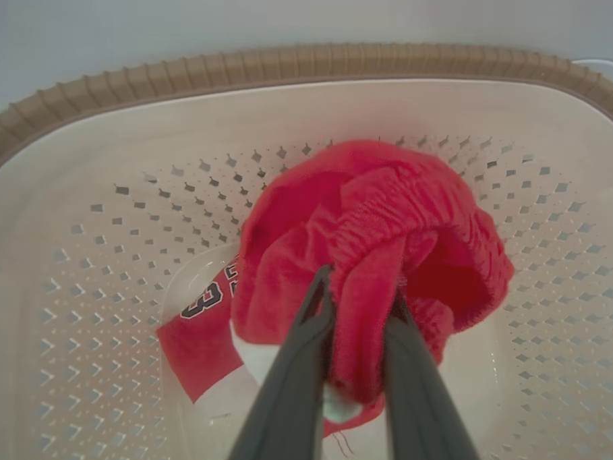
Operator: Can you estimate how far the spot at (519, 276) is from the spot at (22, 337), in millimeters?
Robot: About 269 millimeters.
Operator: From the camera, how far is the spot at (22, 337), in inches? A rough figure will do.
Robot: Depth: 6 inches.
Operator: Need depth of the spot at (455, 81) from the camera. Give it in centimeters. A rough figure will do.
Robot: Close to 17 centimeters.
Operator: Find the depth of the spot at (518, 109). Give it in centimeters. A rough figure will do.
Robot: Around 18 centimeters.
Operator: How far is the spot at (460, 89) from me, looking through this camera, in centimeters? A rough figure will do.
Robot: I'd estimate 18 centimeters.
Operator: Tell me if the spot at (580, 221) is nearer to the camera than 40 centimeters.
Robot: yes
